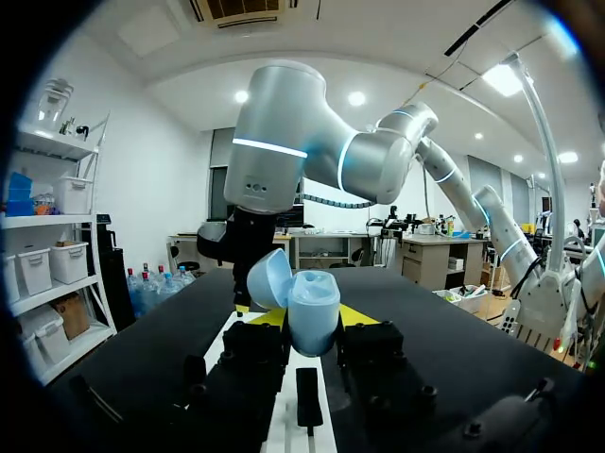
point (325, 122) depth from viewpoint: 22.5 centimeters
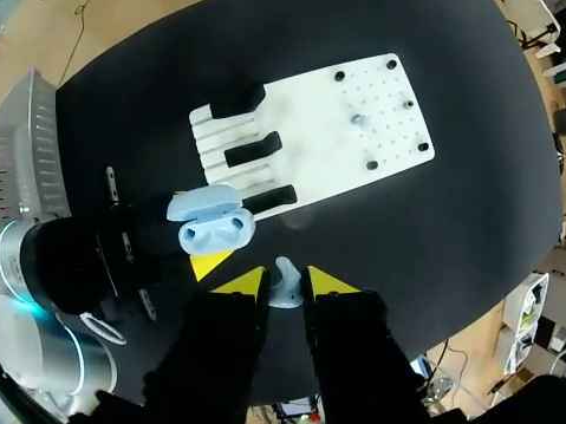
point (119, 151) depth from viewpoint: 29.7 centimeters
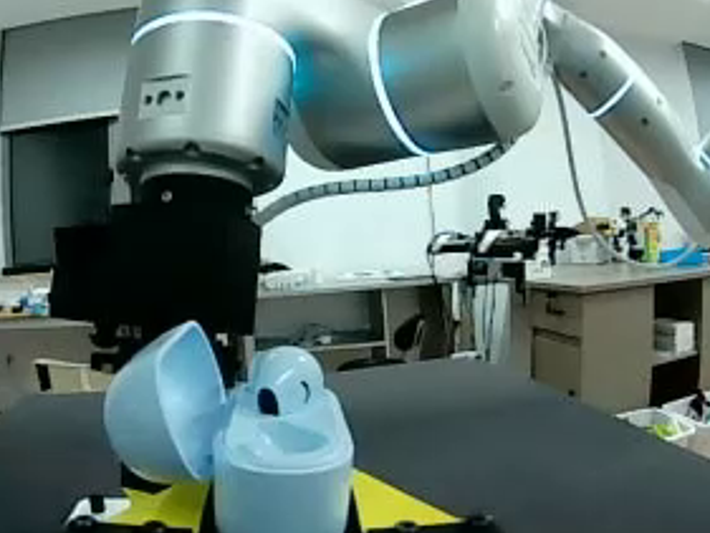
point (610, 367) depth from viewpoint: 181.8 centimeters
